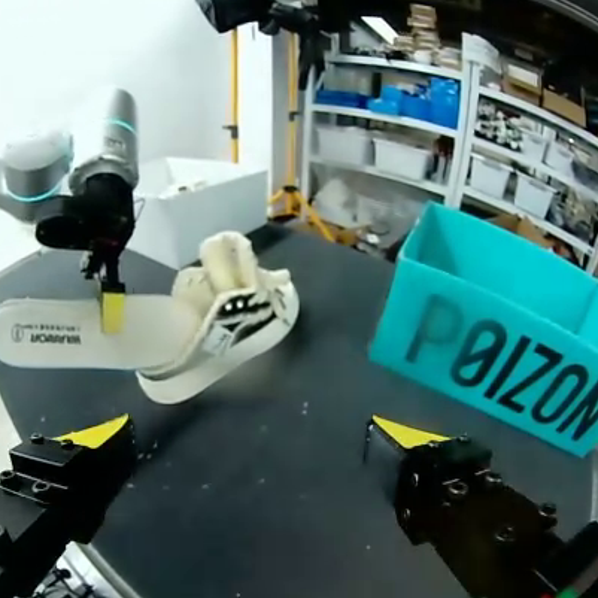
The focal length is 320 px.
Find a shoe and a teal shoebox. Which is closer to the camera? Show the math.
Shoe: at (246, 303), depth ≈ 37.1 cm
Teal shoebox: at (492, 321), depth ≈ 26.4 cm
Comparison: 26.4 < 37.1
Closer to the camera: teal shoebox
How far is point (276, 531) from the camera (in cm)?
23.4
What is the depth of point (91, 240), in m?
0.306
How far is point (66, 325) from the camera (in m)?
0.264
